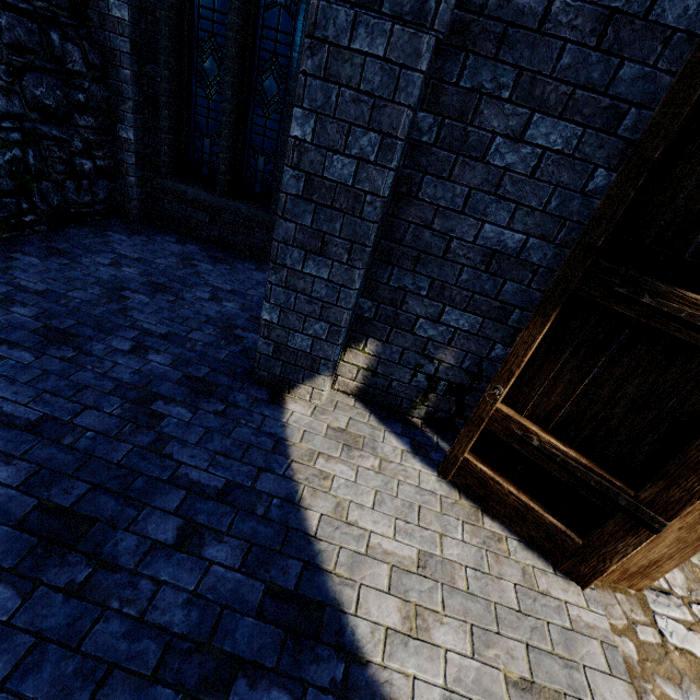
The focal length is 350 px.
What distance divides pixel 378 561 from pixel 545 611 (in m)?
1.22

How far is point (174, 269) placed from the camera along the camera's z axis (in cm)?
526

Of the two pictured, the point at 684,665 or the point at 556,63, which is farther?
the point at 684,665

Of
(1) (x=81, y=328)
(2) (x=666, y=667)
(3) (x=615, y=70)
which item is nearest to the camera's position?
(3) (x=615, y=70)

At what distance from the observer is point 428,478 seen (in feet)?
10.5

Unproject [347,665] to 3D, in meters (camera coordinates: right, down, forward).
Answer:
(-0.01, 1.73, 1.91)

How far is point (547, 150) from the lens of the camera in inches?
97.9

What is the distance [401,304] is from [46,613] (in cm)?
304

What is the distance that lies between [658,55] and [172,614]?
4338 mm

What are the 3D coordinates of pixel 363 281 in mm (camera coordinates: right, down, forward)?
(130, -648, 3316)

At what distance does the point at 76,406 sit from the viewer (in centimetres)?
282

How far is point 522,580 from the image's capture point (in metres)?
2.61

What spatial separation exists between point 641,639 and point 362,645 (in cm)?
210

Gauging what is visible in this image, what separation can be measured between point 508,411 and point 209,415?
2502mm

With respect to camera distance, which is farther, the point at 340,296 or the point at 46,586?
the point at 340,296

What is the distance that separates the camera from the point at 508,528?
2961 mm

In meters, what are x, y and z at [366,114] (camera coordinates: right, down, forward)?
(0.11, -1.57, 2.34)

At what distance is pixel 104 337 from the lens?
3.59 meters

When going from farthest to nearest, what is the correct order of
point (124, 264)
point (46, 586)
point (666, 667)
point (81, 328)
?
1. point (124, 264)
2. point (81, 328)
3. point (666, 667)
4. point (46, 586)

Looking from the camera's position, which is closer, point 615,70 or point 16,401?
point 615,70

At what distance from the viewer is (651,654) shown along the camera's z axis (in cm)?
243

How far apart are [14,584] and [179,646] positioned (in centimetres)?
92

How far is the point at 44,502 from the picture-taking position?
2178mm
